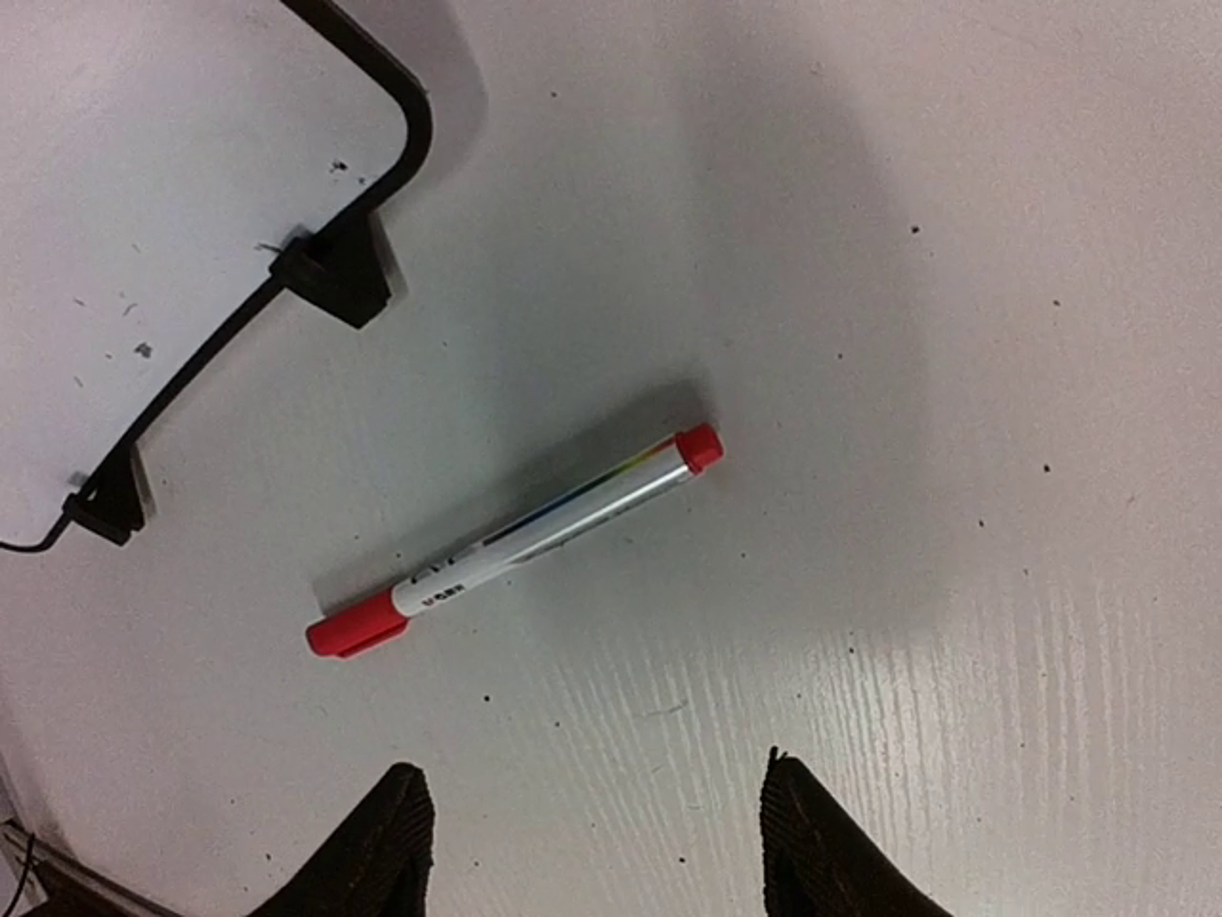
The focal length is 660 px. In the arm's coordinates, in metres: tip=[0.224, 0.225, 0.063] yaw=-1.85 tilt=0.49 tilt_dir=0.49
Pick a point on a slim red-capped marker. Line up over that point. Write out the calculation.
Slim red-capped marker: pixel (518, 541)
Where the gripper would land: (704, 637)
Gap right in the picture ≈ -0.050 m
Gap up in the picture ≈ 0.021 m
Picture right, in the arm's axes = (cos(yaw), sin(yaw)) = (cos(-1.85), sin(-1.85)) = (-0.276, -0.961)
Picture up, in the arm's axes = (-sin(yaw), cos(yaw)) = (0.961, -0.276)
Move = gap right · picture right + gap up · picture up = -0.050 · (-0.276, -0.961) + 0.021 · (0.961, -0.276) = (0.034, 0.042) m
Goal = tip + move = (0.224, 0.225) + (0.034, 0.042) = (0.258, 0.267) m
Distance to move = √(0.034² + 0.042²) = 0.054 m
Lined up to begin with (within 0.02 m)? 0.054 ≥ 0.02, so no
